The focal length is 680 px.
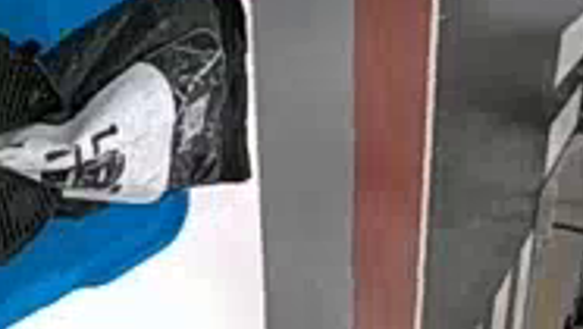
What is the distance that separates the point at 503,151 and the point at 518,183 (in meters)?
0.789

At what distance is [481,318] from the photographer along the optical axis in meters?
5.386

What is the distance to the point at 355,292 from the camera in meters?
3.031

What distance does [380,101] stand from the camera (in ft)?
9.596

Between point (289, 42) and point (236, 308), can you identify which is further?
point (289, 42)

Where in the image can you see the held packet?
(195,76)

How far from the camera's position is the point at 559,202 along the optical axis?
7667 millimetres

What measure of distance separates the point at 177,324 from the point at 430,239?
345.2 centimetres

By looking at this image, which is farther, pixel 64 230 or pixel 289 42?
pixel 289 42

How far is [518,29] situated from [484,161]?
3.388 ft

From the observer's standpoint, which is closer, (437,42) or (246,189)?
(246,189)

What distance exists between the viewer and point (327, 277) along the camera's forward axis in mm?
2647

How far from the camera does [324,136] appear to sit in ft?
7.951

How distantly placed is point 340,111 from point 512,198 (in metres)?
3.695

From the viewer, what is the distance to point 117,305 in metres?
0.487

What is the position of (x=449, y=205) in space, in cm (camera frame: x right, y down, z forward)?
(94.5, 24.3, 410.2)

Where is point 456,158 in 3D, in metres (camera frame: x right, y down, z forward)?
(0.979, -0.039, 4.082)

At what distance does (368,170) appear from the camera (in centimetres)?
292.8
